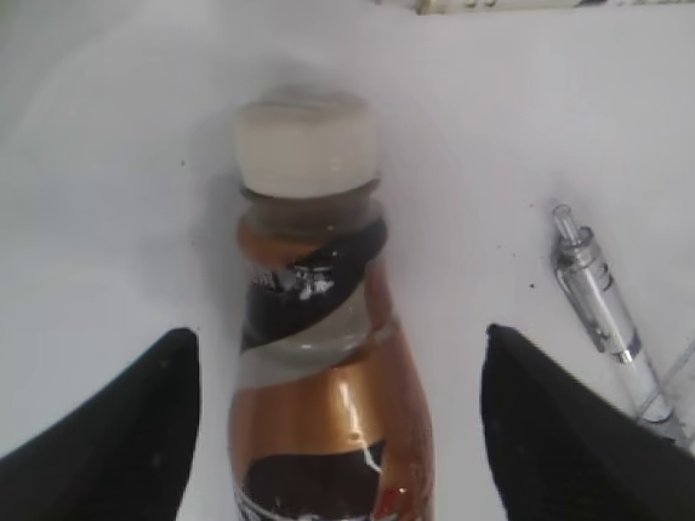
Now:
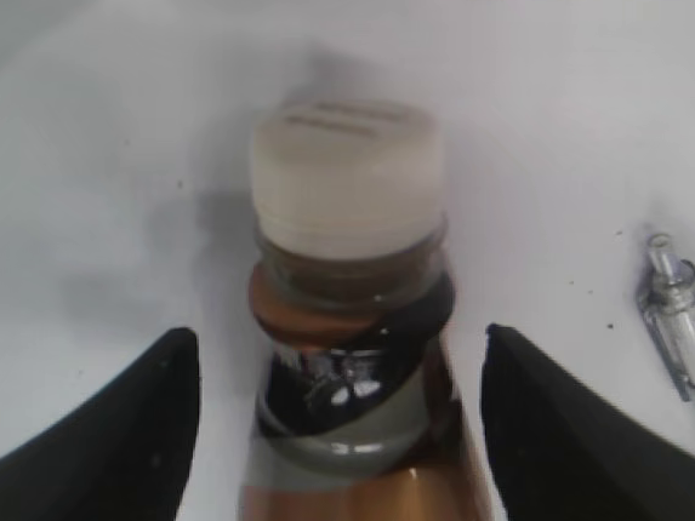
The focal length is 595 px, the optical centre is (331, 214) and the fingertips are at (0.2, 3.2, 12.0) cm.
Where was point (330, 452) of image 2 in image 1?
[298, 350]
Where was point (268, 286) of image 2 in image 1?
[249, 226]
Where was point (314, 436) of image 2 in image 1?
[286, 338]
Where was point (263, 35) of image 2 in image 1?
[244, 48]
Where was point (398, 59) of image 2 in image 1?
[346, 65]
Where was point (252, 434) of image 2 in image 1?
[240, 353]
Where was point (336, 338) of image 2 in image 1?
[298, 256]
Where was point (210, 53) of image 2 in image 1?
[204, 62]
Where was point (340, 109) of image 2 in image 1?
[298, 96]
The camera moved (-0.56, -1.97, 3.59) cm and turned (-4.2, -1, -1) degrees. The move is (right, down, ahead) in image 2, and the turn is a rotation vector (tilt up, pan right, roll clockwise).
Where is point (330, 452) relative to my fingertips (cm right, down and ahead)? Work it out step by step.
Same point in image 1: (298, 350)
Lens distortion: small
With the camera's turn undone = (298, 350) rotated by (4.2, 1, 1) degrees = (307, 304)
Shift in y = 304 - 452 = -148 px
Pixels from centre = 304 - 214 = 90 px
Depth = (focal length · move down - pixels from centre · move ahead) / shift = (595 · (-1.97) - 90 · 3.59) / (-148) = (-1172.15 - 323.1) / (-148) = -1495.25 / (-148) = 10.1 cm
Right of the camera = (x - centre x) · depth / focal length = (330 - 331) · 10.1 / 595 = 0.0 cm
Down from the camera = (y - centre y) · depth / focal length = (452 - 214) · 10.1 / 595 = 4.0 cm
Offset = (right, down, depth) - fingertips = (0.0, 4.0, 10.1) - (0.2, 3.2, 12.0) = (-0.2, 0.8, -1.9) cm
Between the fingers? yes
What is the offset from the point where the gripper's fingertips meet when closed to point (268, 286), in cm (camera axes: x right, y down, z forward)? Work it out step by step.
Same point in image 1: (249, 226)
Lens distortion: small
With the camera's turn undone = (249, 226) rotated by (4.2, 1, 1) degrees = (260, 181)
Shift in y = 181 - 286 = -105 px
Pixels from centre = 181 - 214 = -33 px
Depth = (focal length · move down - pixels from centre · move ahead) / shift = (595 · (-1.97) - (-33) · 3.59) / (-105) = (-1172.15 - (-118.47)) / (-105) = -1053.68 / (-105) = 10.0 cm
Right of the camera = (x - centre x) · depth / focal length = (268 - 331) · 10.0 / 595 = -1.1 cm
Down from the camera = (y - centre y) · depth / focal length = (286 - 214) · 10.0 / 595 = 1.2 cm
Offset = (right, down, depth) - fingertips = (-1.1, 1.2, 10.0) - (0.2, 3.2, 12.0) = (-1.3, -2.0, -2.0) cm
Between the fingers? no
